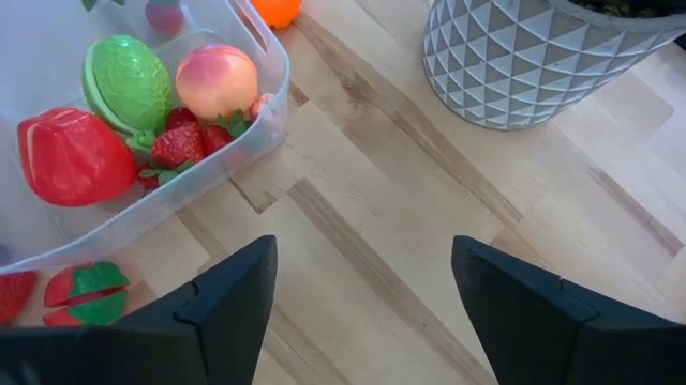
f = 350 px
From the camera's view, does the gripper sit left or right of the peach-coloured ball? right
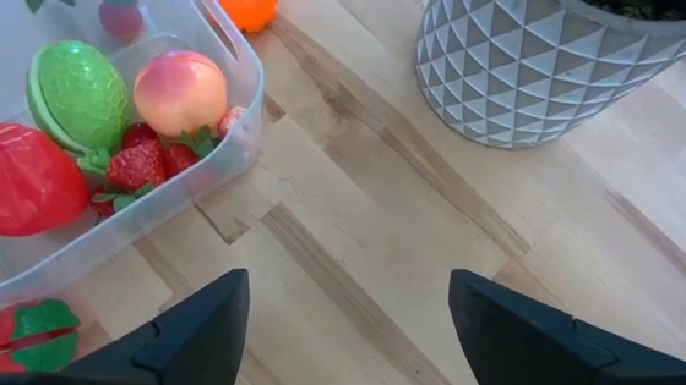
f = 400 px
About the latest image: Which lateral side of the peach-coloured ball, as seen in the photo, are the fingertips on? right
